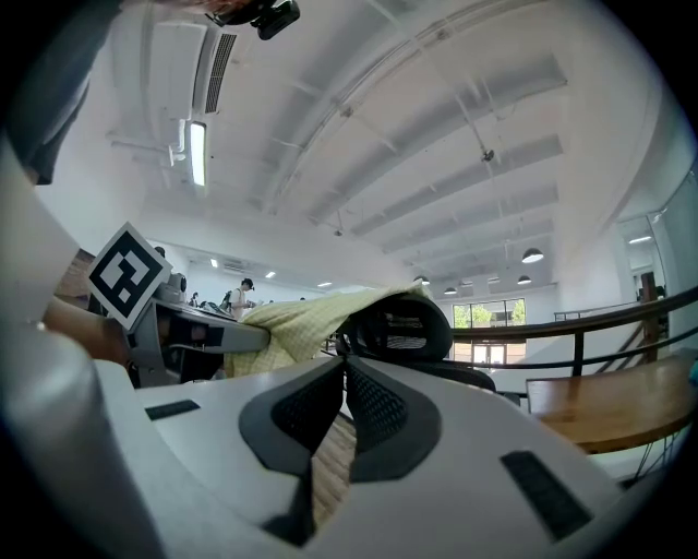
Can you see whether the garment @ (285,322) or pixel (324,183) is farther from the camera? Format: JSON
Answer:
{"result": "pixel (324,183)"}
